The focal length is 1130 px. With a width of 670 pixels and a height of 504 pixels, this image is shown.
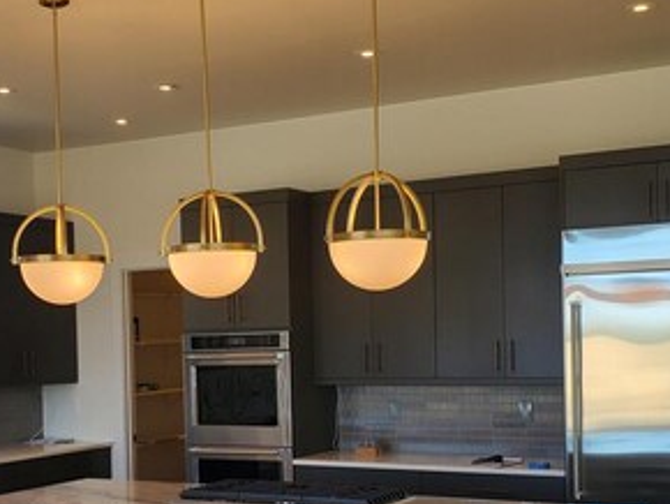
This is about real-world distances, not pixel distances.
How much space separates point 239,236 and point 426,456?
5.60 ft

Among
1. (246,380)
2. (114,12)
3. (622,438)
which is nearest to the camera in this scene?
(114,12)

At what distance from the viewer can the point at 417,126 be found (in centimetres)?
663

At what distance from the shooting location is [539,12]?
494 centimetres

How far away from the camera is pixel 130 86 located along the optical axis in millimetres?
5914

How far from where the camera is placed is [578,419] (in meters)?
5.58

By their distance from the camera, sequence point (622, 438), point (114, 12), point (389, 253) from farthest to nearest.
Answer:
point (622, 438) → point (114, 12) → point (389, 253)

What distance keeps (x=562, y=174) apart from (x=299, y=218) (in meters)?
1.57

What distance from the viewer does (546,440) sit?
246 inches

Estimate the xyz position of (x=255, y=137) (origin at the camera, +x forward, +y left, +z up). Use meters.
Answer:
(7.13, 0.50, 0.71)

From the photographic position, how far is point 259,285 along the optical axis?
6552 mm

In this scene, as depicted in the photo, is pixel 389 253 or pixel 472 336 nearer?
pixel 389 253

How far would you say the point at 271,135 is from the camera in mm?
7076

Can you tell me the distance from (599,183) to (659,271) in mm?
516

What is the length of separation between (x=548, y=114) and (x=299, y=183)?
1.52m

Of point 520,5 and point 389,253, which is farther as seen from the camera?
point 520,5

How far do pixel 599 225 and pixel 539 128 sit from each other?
910 mm

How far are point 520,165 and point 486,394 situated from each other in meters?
1.27

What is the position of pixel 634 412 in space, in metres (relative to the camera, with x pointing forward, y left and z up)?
(5.48, -1.40, -0.76)

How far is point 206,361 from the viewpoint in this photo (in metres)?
6.67

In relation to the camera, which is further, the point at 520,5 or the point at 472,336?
the point at 472,336

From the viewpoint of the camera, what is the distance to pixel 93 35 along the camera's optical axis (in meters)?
4.89

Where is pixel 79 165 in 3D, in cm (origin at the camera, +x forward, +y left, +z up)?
(769, 176, 60)
